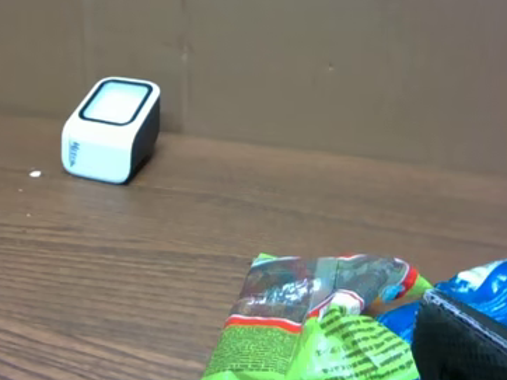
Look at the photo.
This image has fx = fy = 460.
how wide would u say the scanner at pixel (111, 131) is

roughly 11.0 cm

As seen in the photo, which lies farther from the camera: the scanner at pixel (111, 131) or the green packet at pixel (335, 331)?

the scanner

